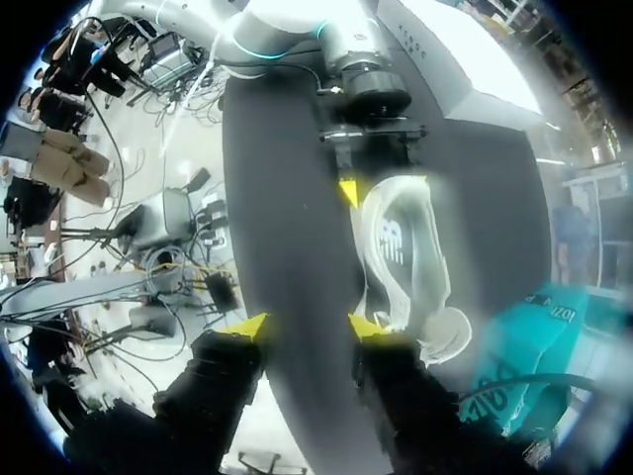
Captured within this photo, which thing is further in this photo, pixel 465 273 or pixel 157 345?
pixel 157 345

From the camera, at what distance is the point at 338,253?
28.2 centimetres

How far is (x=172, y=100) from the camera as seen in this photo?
3.561ft

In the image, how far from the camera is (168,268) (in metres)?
0.867

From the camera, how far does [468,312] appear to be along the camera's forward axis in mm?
266

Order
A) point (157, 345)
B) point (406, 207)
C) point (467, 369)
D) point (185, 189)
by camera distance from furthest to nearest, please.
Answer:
1. point (185, 189)
2. point (157, 345)
3. point (467, 369)
4. point (406, 207)

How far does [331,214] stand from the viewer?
0.283m

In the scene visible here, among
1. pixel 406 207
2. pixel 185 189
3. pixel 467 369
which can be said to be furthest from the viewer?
pixel 185 189

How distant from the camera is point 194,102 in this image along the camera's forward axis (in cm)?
109.2

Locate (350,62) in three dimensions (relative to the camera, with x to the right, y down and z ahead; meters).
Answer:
(0.052, -0.225, 0.190)

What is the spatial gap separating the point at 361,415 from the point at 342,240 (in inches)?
13.05

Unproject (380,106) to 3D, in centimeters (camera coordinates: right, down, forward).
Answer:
(7.5, -14.3, 18.1)

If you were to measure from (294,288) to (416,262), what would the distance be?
168mm

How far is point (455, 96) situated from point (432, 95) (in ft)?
0.206

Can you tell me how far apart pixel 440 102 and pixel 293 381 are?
551mm

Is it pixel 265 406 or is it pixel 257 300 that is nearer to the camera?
pixel 257 300

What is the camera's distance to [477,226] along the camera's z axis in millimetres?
266

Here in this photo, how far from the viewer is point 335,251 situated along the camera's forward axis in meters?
0.283

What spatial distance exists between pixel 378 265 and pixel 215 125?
133.7 centimetres

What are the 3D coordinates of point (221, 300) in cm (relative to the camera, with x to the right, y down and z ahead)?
(-44.3, 30.1, 94.6)

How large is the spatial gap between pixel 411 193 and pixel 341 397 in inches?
13.18

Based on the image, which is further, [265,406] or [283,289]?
[265,406]

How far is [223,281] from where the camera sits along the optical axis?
0.944 metres
